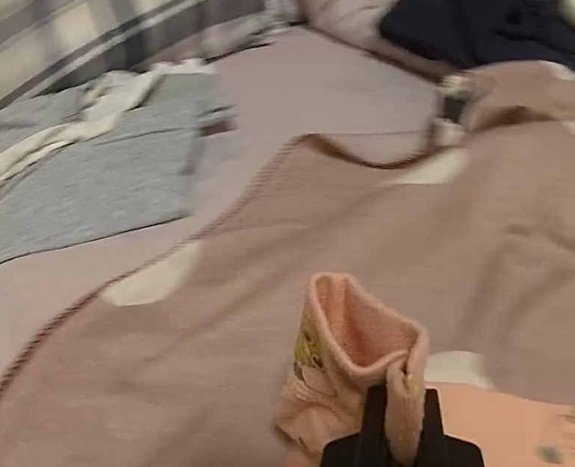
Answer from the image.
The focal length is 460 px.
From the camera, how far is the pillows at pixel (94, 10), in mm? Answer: 364 millimeters.
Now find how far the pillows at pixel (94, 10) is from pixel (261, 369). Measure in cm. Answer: 35.8 centimeters.
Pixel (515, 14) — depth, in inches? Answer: 16.3 inches.
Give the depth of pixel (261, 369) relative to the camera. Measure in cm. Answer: 20.8 centimeters.
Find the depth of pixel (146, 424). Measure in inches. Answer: 7.4 inches.
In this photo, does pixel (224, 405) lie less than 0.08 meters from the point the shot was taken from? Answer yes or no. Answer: No.
